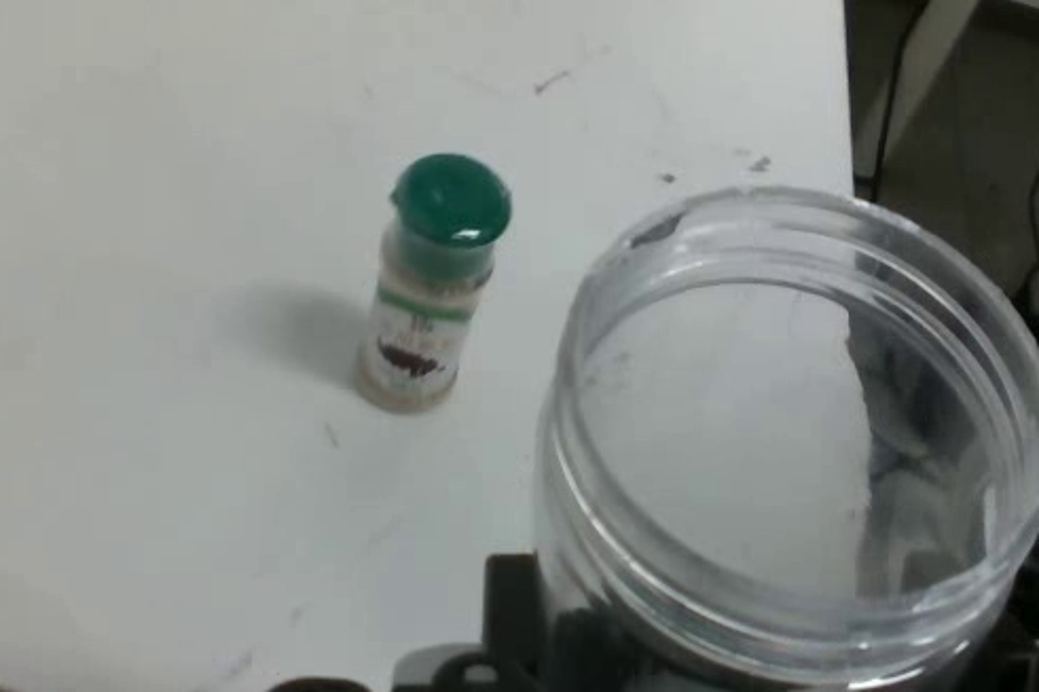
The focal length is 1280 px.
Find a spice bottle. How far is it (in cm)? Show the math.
Position in the image: (453, 208)
Edge pixels: (381, 267), (479, 300)
Span in the image = √((479 - 381)² + (300 - 267)²) = 103 px
Real span ≈ 3.3 cm
Distance from the camera = focal length × real span / span in the image = 1280 × 3.3 / 103 = 41.0 cm
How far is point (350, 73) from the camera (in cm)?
54.5
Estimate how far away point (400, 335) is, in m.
0.43
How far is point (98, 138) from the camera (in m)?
0.50
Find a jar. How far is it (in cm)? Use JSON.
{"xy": [796, 631], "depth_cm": 14.9}
